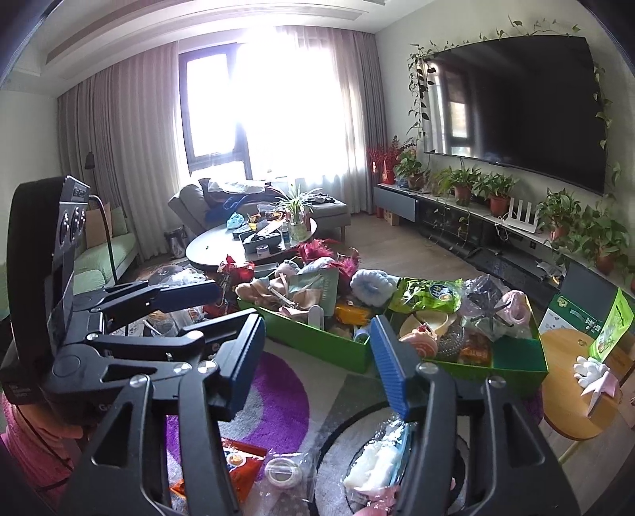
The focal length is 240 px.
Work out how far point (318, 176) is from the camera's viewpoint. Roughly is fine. roughly 2.6m
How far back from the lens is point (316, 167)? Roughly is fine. roughly 2.6m
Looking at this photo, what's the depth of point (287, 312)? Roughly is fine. roughly 0.4m
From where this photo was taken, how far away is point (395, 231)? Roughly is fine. roughly 2.3m
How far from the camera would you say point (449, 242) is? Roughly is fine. roughly 1.7m
